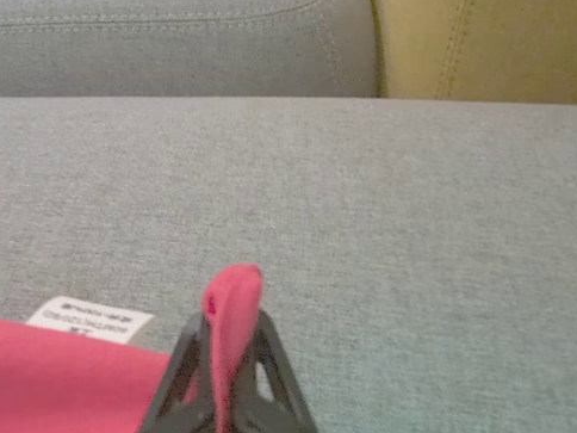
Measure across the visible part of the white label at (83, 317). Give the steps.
Physical size ≈ 3.1 cm
Edges: (38, 309), (138, 328)
Size in pixels = sqrt((138 - 38)^2 + (328 - 309)^2) = 102 px
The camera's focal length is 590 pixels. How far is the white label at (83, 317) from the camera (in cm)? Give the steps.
Distance = focal length * physical size / size in pixels = 590 * 3.1 / 102 = 17.9 cm
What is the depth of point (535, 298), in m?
0.173
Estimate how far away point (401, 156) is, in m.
0.228
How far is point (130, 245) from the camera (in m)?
0.193
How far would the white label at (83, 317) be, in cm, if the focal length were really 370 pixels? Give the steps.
Distance = focal length * physical size / size in pixels = 370 * 3.1 / 102 = 11.2 cm
